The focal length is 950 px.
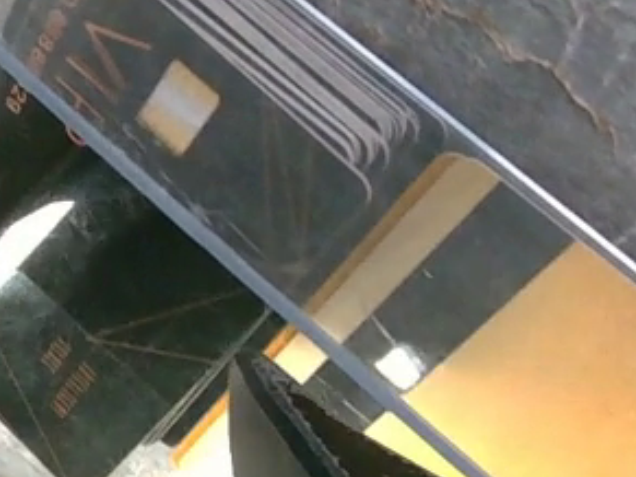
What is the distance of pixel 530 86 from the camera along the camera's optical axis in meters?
0.139

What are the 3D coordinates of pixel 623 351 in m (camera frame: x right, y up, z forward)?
(0.042, -0.016, 0.147)

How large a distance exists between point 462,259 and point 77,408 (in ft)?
0.220

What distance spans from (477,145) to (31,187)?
0.068 meters

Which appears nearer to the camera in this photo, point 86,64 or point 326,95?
point 86,64

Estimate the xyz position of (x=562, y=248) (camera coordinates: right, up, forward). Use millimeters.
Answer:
(33, -2, 145)

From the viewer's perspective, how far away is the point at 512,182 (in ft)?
0.476

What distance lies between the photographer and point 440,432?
0.156m

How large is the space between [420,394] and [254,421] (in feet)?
0.131

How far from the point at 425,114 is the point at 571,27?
0.022 metres

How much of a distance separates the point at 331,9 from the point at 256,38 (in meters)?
0.015

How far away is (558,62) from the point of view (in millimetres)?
137

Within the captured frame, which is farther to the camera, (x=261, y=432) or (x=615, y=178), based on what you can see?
(x=615, y=178)

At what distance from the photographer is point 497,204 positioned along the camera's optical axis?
0.477 feet

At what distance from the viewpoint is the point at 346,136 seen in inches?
5.29

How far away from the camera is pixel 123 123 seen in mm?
107

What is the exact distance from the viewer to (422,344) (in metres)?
0.150

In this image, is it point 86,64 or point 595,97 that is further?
point 595,97

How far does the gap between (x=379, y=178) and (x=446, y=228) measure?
0.59 inches

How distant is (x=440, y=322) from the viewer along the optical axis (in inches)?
5.84

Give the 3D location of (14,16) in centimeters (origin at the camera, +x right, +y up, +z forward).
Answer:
(-3.6, 2.6, 10.7)
